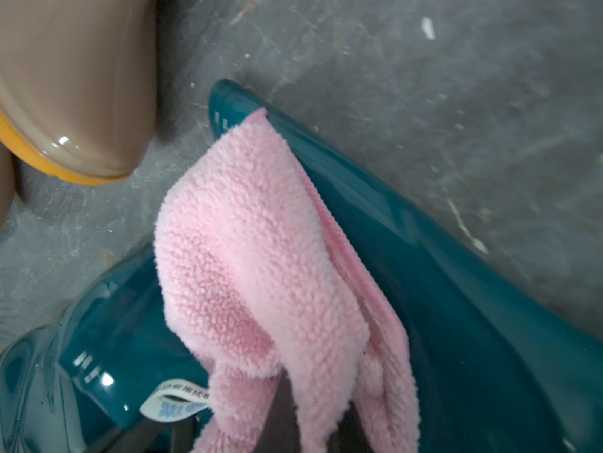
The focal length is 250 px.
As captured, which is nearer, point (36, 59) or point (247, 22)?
point (36, 59)

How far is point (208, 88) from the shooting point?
0.167 m

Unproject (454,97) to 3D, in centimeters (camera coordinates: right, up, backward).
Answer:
(6.5, 5.1, -10.4)

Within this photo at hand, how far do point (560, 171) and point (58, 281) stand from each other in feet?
1.416

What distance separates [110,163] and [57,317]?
28.0 cm

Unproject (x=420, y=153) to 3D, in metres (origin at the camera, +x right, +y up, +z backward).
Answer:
(0.054, 0.031, -0.113)

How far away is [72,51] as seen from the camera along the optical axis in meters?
0.122

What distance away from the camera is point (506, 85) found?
0.095 metres

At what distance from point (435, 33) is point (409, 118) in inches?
1.30

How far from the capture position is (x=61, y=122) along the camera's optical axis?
12.0cm

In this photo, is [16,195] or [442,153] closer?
[442,153]

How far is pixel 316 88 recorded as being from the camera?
133 millimetres

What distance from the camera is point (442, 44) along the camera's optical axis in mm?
104

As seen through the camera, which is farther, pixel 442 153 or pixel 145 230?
pixel 145 230

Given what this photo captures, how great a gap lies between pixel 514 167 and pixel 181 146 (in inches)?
7.66

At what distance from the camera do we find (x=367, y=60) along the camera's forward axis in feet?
0.393

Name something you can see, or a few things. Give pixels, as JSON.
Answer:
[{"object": "pink cloth", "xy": [256, 242]}]

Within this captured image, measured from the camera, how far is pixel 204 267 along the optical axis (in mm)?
80
